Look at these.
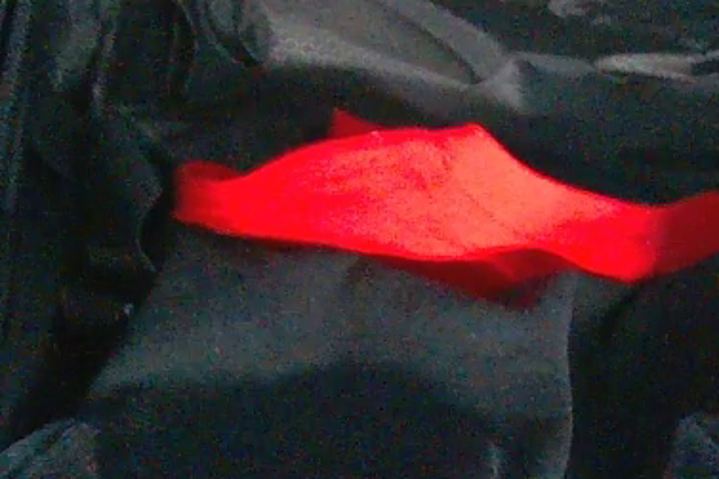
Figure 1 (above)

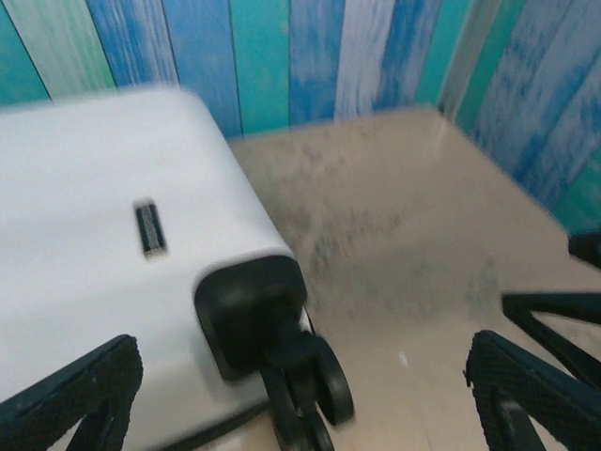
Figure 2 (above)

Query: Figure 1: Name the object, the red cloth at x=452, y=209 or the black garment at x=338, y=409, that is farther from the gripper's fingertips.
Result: red cloth
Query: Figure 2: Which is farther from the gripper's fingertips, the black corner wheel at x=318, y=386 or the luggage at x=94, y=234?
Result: luggage
